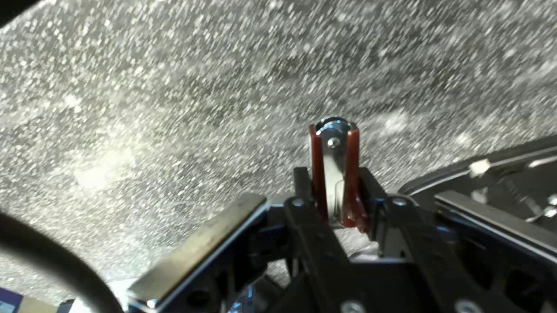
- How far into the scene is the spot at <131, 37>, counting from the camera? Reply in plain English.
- The spot at <131, 37> appears at a camera distance of 0.214 metres.
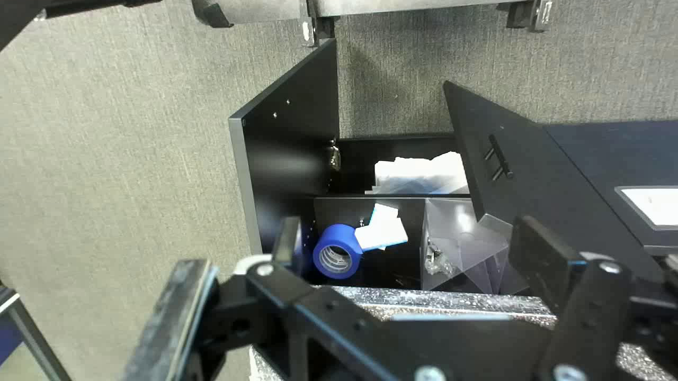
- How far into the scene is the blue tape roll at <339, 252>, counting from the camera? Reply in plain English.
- The blue tape roll at <339, 252> appears at a camera distance of 0.975 metres.
